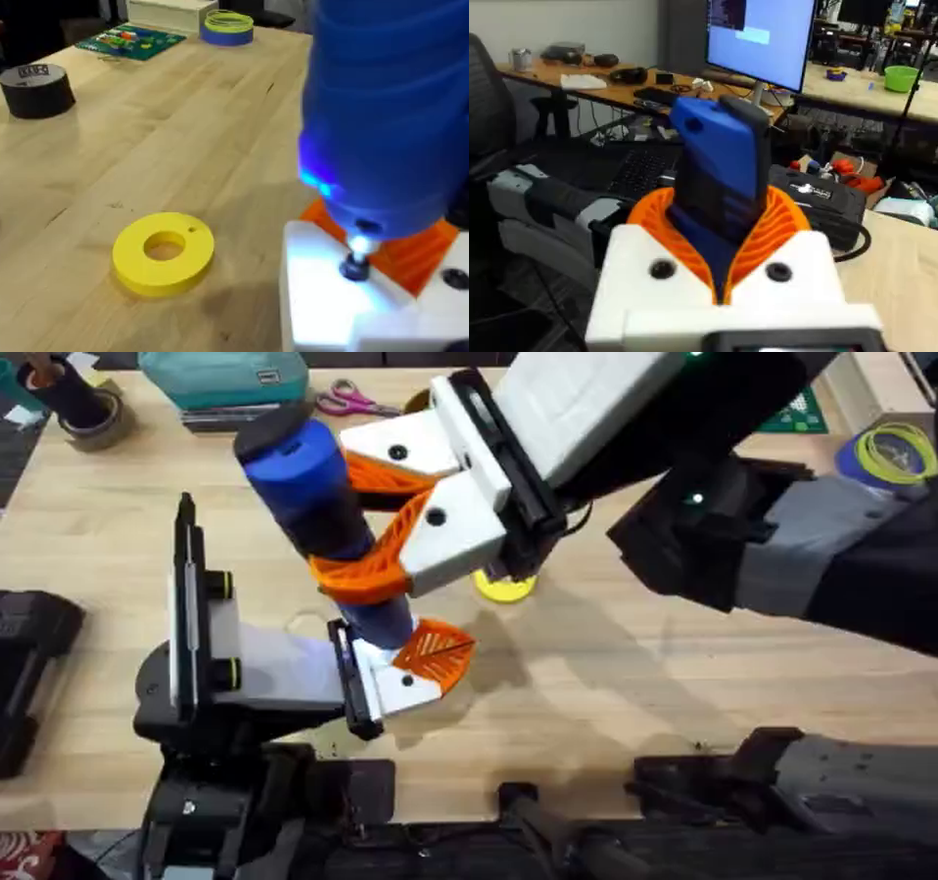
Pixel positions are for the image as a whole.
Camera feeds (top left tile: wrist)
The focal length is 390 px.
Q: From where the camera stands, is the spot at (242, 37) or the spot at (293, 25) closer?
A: The spot at (242, 37).
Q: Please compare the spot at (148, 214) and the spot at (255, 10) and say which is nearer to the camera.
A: The spot at (148, 214).
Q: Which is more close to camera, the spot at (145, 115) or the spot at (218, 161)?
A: The spot at (218, 161).
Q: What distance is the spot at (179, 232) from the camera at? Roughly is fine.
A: 38 cm.
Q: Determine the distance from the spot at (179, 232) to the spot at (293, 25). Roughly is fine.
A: 137 cm.
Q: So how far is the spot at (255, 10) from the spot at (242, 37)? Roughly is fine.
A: 72 cm.
